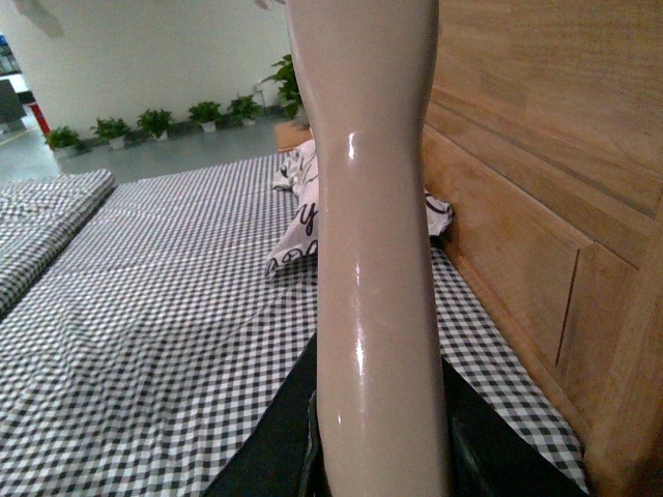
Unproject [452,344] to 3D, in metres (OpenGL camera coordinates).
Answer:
(0.193, -0.146, -0.660)

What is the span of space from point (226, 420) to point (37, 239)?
0.884m

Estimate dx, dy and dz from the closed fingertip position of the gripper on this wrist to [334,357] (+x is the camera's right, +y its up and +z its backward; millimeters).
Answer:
(-7, 4, 26)

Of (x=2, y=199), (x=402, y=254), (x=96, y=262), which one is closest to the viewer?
(x=402, y=254)

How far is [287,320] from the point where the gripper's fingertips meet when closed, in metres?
0.687

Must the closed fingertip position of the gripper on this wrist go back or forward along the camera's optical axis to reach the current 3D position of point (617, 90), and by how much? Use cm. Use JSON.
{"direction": "forward", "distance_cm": 27.3}

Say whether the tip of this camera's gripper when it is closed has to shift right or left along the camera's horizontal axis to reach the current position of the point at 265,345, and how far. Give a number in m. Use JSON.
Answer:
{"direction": "left", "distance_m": 0.123}

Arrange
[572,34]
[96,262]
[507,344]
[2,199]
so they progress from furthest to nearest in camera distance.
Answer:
[2,199], [96,262], [507,344], [572,34]

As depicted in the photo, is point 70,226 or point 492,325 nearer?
point 492,325

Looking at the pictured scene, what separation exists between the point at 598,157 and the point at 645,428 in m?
0.262

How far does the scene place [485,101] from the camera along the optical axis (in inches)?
25.14

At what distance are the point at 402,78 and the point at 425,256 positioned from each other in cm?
4.2

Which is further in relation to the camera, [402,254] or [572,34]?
[572,34]

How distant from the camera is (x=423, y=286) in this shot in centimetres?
7.9

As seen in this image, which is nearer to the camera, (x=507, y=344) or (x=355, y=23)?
(x=355, y=23)

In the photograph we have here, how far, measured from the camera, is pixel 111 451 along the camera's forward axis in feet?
1.889

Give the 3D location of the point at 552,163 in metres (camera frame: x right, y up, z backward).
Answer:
(0.262, 0.107, -0.486)

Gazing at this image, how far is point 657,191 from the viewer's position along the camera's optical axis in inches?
13.68

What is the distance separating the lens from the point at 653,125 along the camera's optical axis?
0.346 meters

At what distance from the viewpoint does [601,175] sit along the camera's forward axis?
40.9 cm

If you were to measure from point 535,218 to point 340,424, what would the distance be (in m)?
0.544

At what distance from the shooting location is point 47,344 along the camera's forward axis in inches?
31.82

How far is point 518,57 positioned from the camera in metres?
0.529

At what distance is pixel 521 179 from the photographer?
565 millimetres

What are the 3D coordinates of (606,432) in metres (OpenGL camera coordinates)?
(0.285, -0.186, -0.423)

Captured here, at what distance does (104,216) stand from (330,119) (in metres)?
1.499

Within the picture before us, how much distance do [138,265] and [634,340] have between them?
1019 mm
